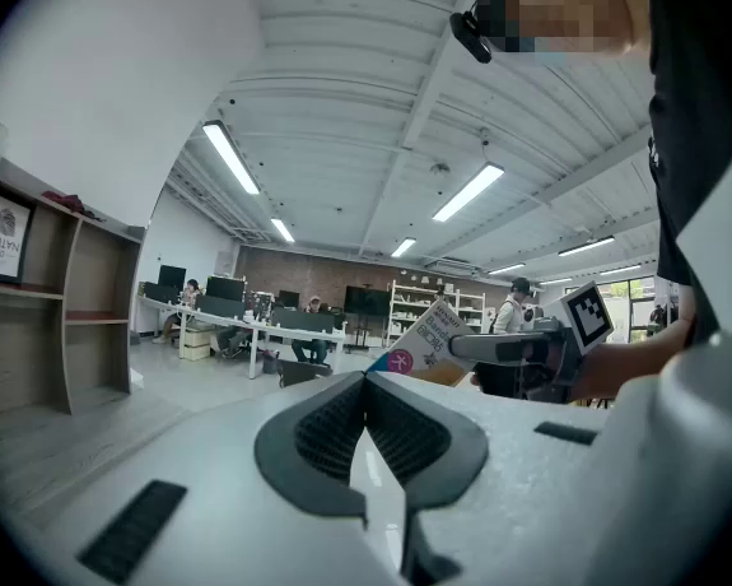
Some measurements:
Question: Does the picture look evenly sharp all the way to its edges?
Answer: No, the wide-angle view is distorted, with dark corners and a blurry area at the lower right.

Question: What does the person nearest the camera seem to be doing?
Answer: They seem to be using a hand-held gripper to hold or move a printed, colourful item.

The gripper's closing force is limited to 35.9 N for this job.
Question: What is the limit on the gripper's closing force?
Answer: 35.9 N

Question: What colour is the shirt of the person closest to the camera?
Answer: The closest person's shirt is black.

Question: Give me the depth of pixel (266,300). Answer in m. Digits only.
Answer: 2.61

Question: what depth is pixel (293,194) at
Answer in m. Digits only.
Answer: 2.82

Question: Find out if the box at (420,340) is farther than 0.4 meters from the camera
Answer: No.

